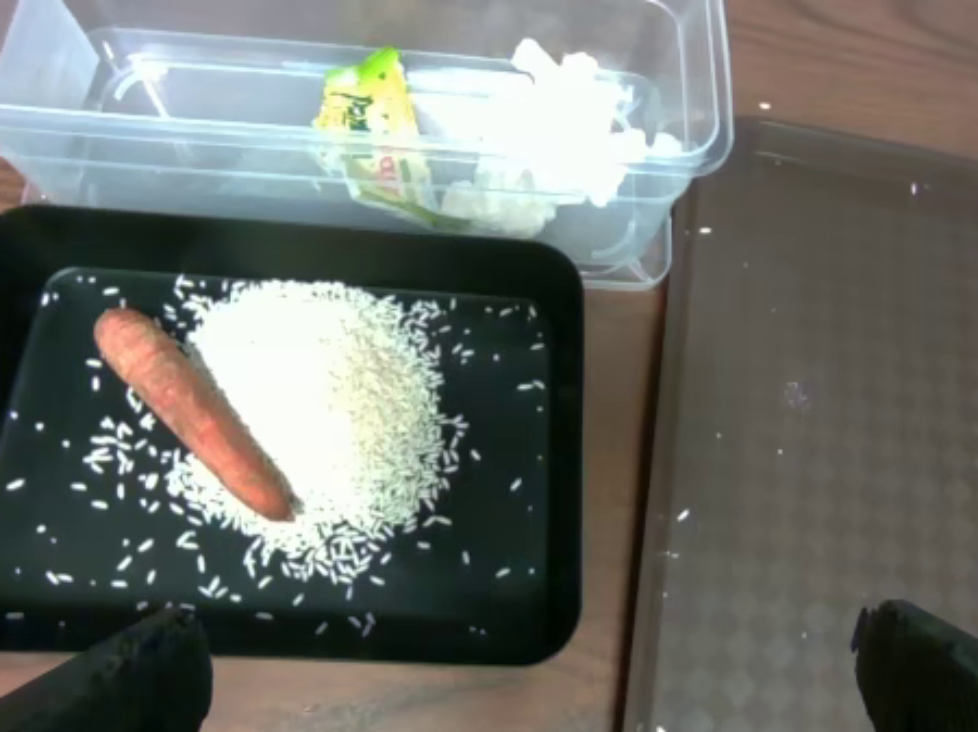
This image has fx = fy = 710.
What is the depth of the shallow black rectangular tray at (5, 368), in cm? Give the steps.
Actual span ≈ 19.1 cm
Edges: (213, 649), (225, 219)
Span in pixels = sqrt((225 - 213)^2 + (649 - 219)^2) = 430 px
Depth = focal length * actual span / span in pixels = 710 * 19.1 / 430 = 31.5 cm
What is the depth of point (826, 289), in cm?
38.3
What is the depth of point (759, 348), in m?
0.367
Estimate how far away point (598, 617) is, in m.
0.316
